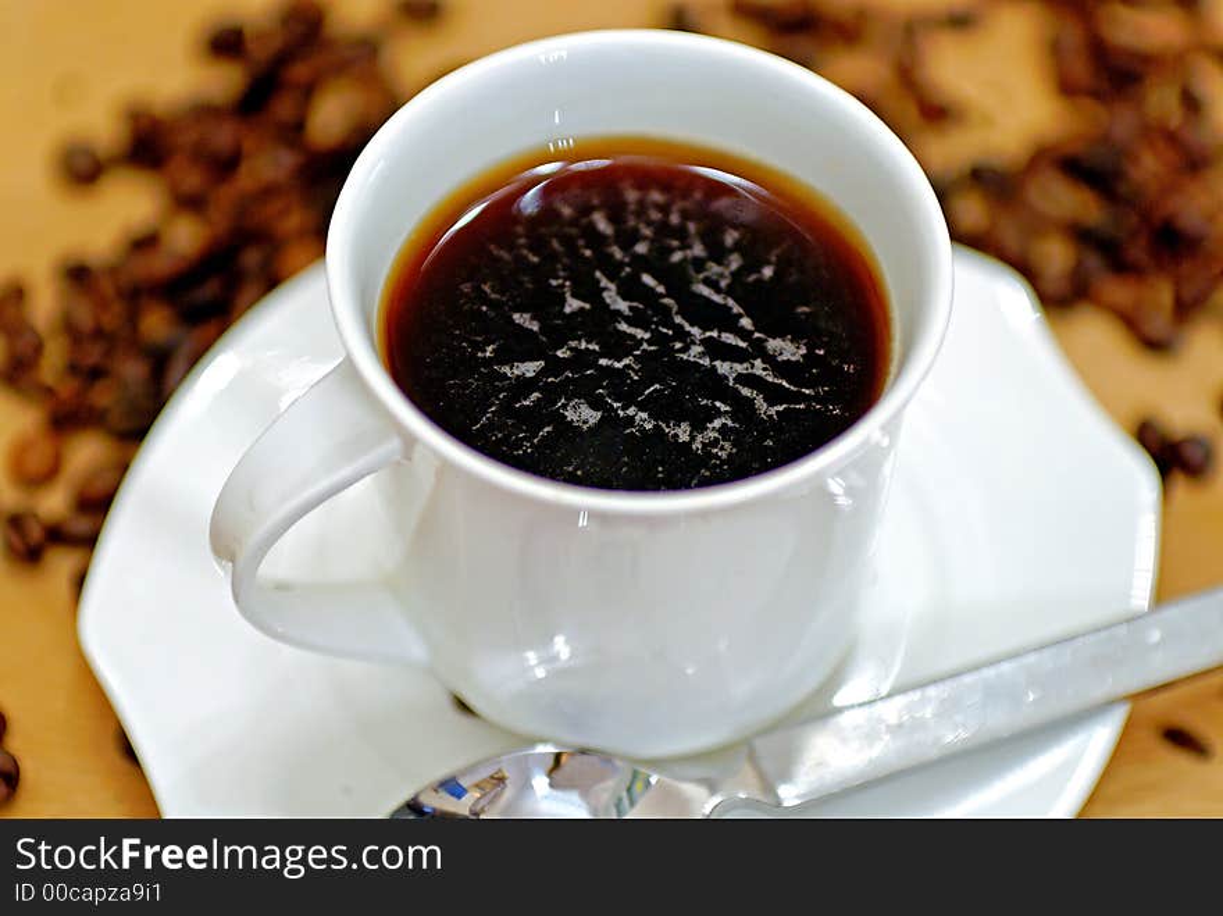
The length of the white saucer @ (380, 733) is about 16.1 cm.
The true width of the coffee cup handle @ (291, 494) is 2.5 cm.
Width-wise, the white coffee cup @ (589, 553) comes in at 7.4 cm.
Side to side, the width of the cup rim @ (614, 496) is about 7.4 cm.
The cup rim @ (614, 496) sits 26.0 cm from the camera.
